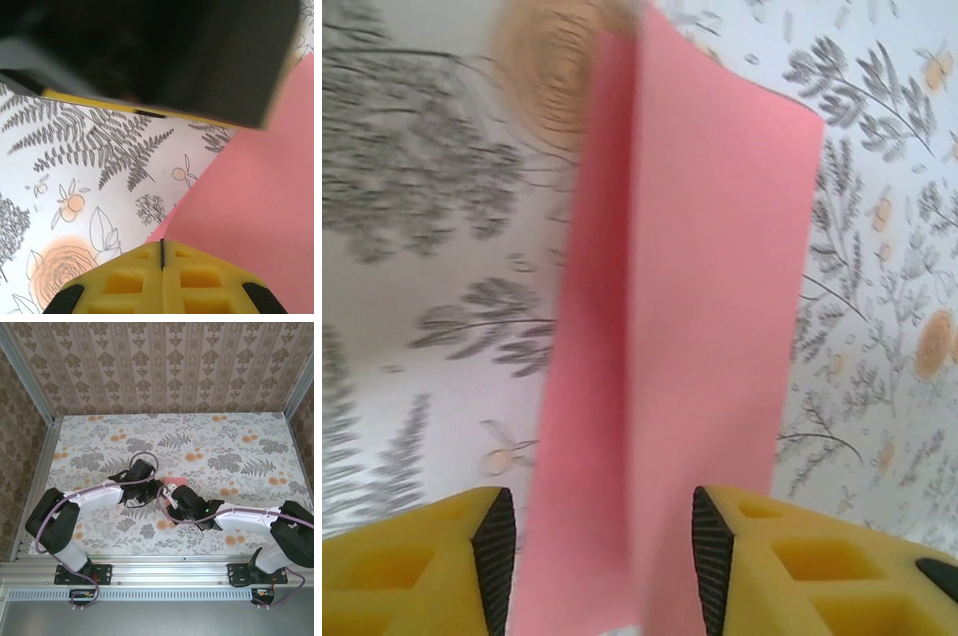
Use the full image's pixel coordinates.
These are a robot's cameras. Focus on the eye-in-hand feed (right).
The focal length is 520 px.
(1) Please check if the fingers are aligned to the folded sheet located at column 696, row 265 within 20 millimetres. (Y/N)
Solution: N
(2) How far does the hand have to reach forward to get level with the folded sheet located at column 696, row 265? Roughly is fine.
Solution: 9 centimetres
